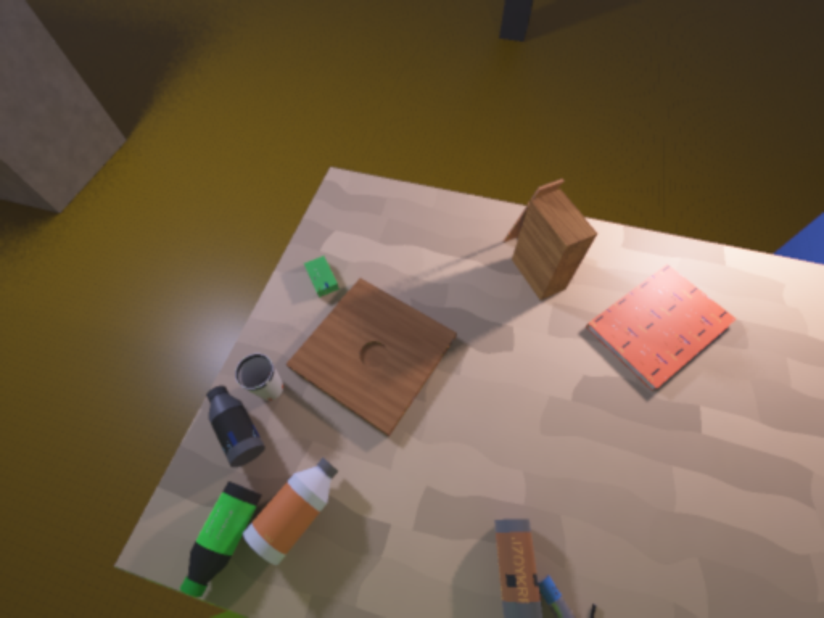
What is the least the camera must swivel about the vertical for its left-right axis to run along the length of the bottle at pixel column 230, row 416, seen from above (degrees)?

55

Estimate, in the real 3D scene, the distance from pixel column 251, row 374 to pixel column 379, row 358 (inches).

7.9

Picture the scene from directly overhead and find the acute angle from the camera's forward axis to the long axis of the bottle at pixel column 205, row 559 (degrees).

22

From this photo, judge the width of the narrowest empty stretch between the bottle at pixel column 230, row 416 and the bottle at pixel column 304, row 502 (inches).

2.6

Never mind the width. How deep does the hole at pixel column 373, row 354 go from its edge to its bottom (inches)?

0.2

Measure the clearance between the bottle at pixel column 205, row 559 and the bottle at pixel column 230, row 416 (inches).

0.7

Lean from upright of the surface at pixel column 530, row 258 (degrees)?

0

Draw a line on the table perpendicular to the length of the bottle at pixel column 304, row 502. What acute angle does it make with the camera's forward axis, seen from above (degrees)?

52

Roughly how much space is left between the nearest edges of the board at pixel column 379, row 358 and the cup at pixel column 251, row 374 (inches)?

0.8

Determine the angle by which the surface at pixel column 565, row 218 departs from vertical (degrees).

90

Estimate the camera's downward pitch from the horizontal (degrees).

61

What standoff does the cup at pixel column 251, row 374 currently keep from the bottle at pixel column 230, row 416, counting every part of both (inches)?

0.8

